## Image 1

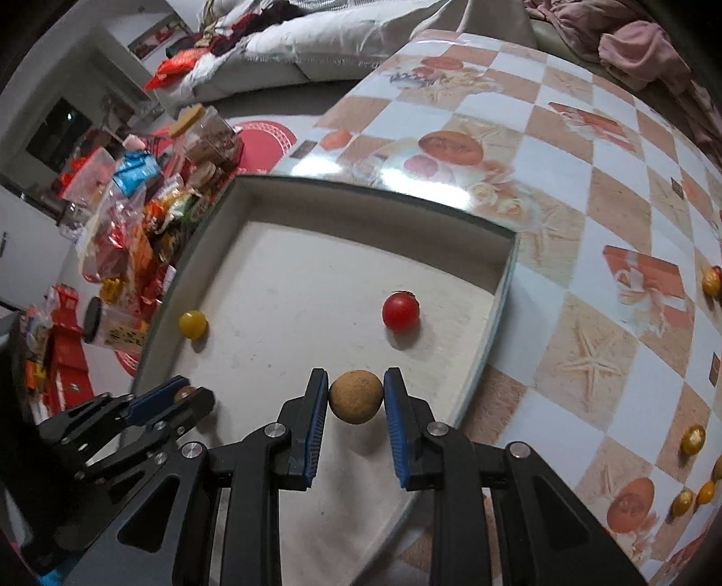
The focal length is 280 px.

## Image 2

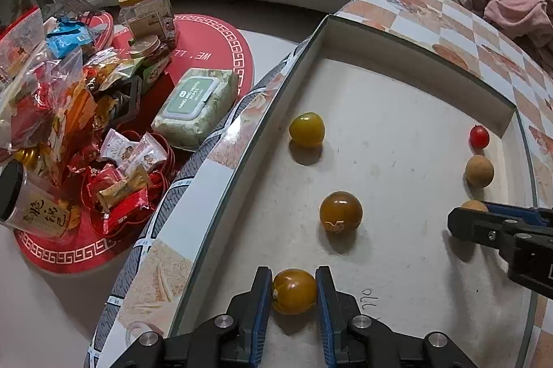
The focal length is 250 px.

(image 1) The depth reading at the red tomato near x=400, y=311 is 0.140 m.
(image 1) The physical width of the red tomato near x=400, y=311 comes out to 0.020 m.
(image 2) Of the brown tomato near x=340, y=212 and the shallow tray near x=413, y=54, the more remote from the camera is the shallow tray.
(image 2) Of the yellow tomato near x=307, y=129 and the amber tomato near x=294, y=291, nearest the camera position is the amber tomato.
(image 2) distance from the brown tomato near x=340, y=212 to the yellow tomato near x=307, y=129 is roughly 0.055 m
